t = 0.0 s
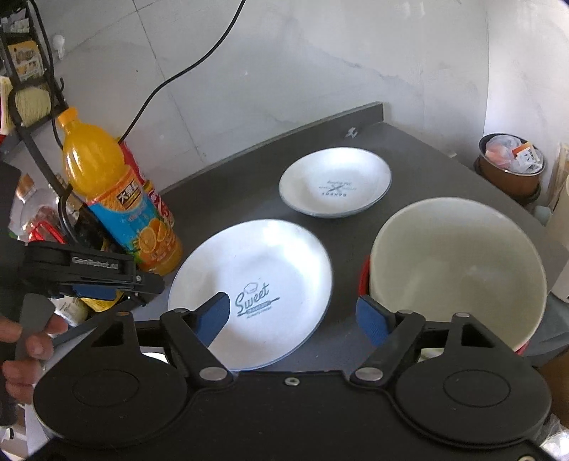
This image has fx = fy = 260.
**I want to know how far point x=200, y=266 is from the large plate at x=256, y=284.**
~3.3 in

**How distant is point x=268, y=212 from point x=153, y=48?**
~14.0 in

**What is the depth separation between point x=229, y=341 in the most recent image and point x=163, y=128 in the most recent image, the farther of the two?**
~5.2 in

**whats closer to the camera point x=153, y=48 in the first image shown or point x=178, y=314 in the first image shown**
point x=178, y=314 in the first image shown

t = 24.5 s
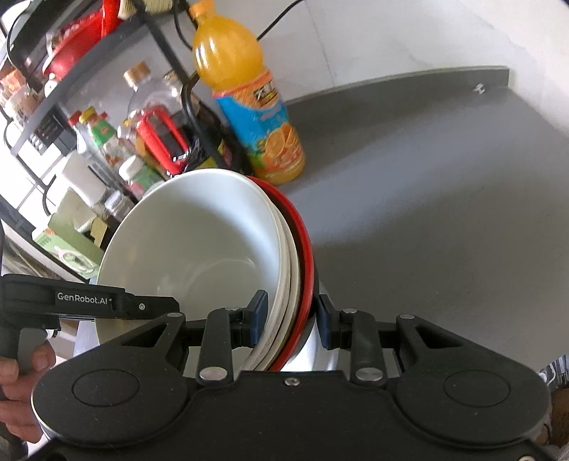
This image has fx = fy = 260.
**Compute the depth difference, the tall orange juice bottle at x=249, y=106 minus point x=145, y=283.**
~4.5 in

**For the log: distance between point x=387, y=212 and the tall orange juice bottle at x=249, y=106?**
~8.5 in

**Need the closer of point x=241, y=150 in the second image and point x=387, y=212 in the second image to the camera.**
point x=387, y=212 in the second image

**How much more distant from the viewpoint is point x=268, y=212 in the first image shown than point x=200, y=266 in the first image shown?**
~3.4 in

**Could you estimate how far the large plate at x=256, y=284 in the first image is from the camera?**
~13.2 in

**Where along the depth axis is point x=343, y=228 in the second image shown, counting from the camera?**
~12.8 in

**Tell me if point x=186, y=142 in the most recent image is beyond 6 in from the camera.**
yes

